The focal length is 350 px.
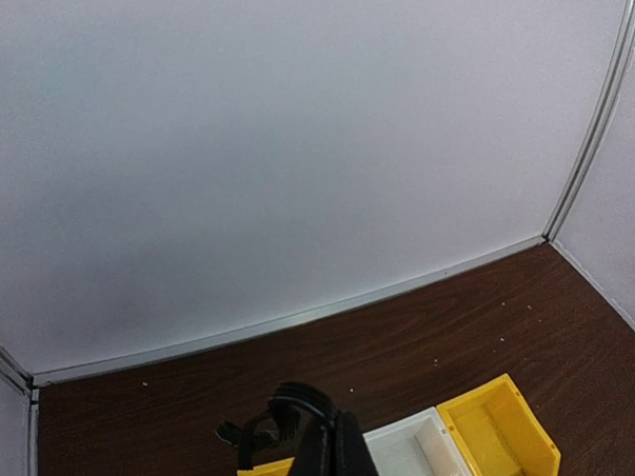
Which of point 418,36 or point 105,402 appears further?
point 105,402

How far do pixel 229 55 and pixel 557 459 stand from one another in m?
0.594

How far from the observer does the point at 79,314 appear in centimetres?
42.5

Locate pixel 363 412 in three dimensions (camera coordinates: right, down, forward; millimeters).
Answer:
(63, 243, 450)

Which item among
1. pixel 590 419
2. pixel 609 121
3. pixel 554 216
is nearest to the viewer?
pixel 590 419

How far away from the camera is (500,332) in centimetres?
55.1

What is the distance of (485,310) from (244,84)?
54.5 centimetres

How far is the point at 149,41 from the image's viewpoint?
0.271 metres

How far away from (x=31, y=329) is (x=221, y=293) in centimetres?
31.4

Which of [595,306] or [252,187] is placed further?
[595,306]

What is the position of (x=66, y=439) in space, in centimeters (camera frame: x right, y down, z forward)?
(-37.2, 29.3, 37.3)

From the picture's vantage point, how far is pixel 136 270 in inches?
16.58

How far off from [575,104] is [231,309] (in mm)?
739

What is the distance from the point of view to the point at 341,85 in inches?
14.74

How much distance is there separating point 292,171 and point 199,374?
1.071 ft

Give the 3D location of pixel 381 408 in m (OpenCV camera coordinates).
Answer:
(0.089, 0.240, 0.455)

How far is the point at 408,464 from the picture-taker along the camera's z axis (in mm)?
386

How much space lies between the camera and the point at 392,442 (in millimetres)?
395

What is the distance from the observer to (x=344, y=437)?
0.075m

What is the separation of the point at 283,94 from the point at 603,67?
0.661 metres

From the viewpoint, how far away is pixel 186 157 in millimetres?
361

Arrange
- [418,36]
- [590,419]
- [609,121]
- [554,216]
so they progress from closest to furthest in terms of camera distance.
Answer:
[418,36], [590,419], [609,121], [554,216]

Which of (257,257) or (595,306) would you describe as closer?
(257,257)
